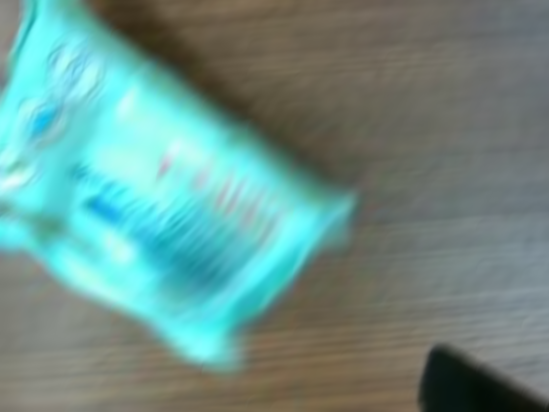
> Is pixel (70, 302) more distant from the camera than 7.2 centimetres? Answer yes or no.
Yes.
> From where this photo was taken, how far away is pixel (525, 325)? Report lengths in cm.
21.4
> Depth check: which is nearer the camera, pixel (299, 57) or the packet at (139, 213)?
packet at (139, 213)
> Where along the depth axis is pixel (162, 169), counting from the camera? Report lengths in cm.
12.9
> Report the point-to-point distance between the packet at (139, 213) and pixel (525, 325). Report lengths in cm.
17.2
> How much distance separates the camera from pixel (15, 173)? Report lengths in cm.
11.8
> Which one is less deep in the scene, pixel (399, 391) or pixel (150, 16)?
pixel (150, 16)
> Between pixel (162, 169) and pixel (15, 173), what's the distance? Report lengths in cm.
4.1
